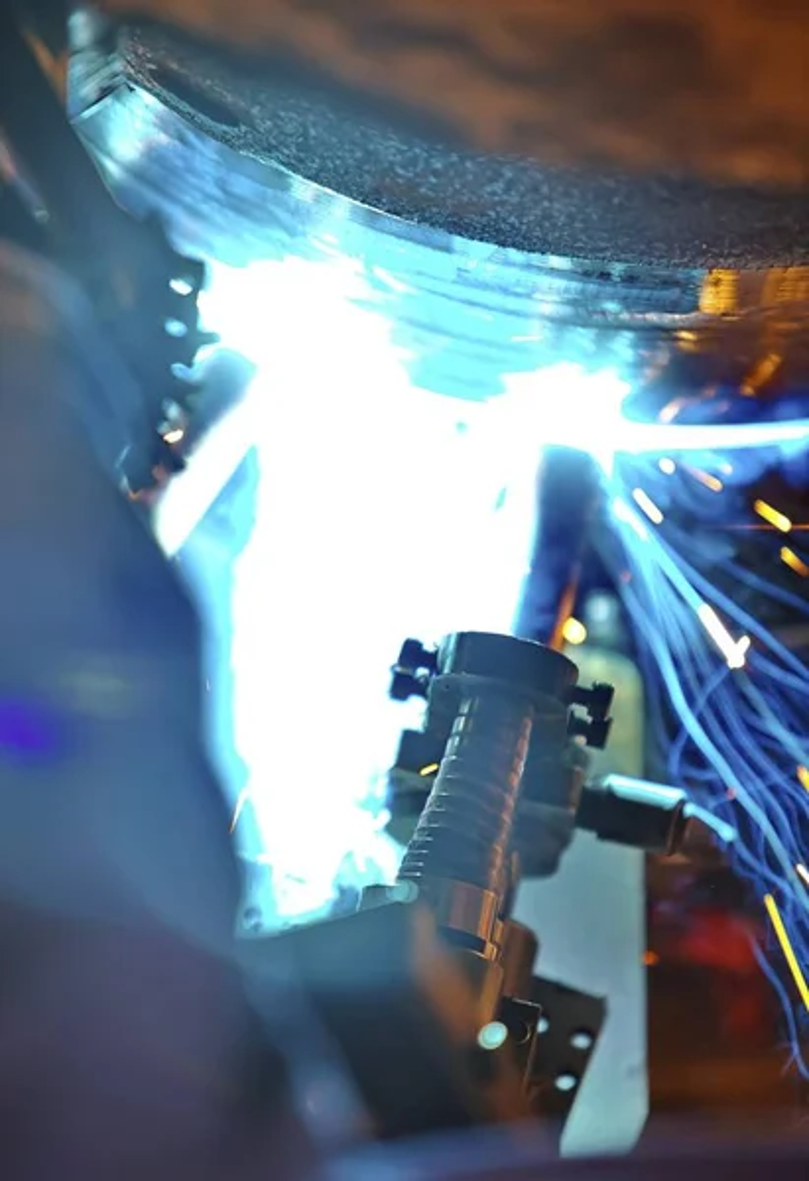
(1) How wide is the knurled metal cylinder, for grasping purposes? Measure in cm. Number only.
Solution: 2.8
